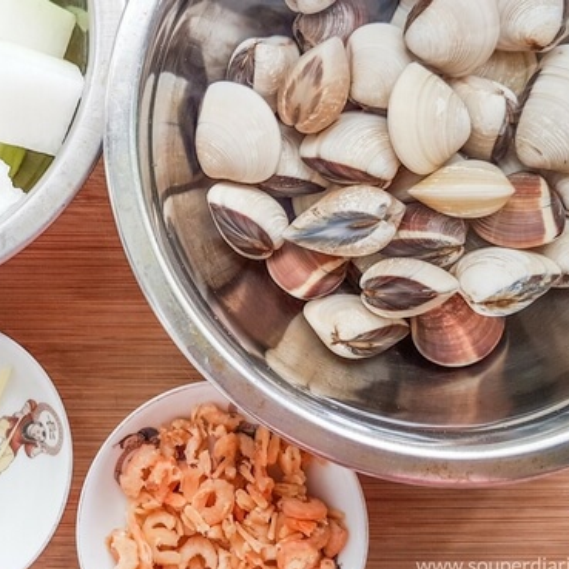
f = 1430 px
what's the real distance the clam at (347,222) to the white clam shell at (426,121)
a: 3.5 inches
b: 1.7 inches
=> b: 1.7 inches
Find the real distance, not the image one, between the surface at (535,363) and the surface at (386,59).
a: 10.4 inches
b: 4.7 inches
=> b: 4.7 inches
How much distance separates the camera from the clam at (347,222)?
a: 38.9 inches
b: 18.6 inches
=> b: 18.6 inches
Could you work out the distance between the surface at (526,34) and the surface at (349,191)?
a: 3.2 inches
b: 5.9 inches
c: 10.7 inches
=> a: 3.2 inches
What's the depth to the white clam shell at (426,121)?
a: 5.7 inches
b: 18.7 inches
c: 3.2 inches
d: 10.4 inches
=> b: 18.7 inches
